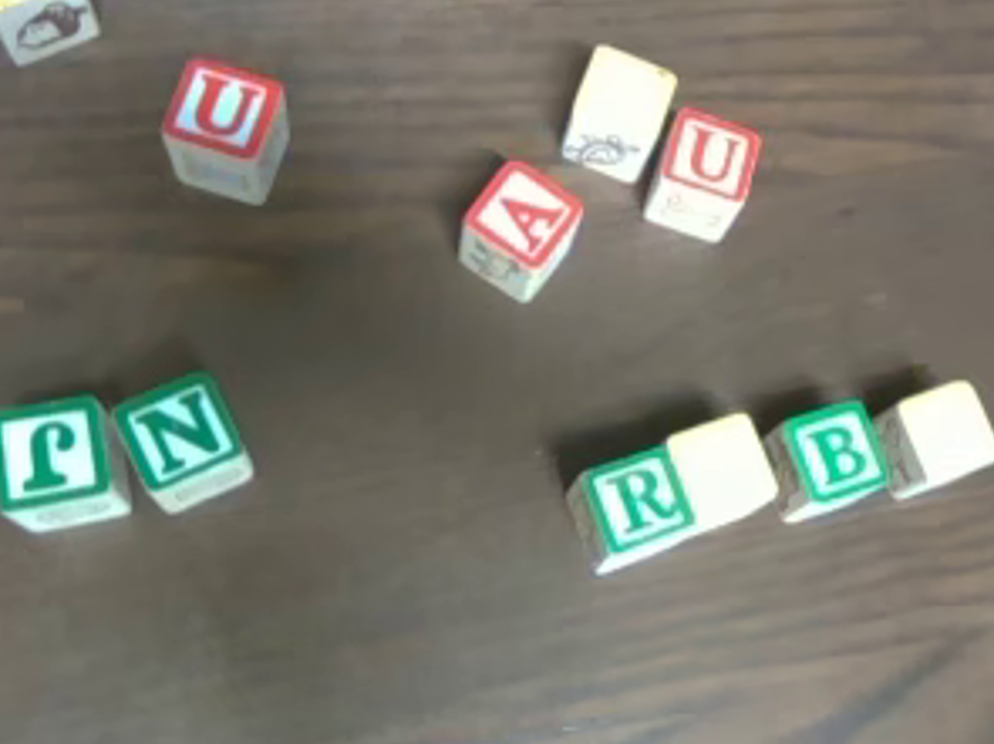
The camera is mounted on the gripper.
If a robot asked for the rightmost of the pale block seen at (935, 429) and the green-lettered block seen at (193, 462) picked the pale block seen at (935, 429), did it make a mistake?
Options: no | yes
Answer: no
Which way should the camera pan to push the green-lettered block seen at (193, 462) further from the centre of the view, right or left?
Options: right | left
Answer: right
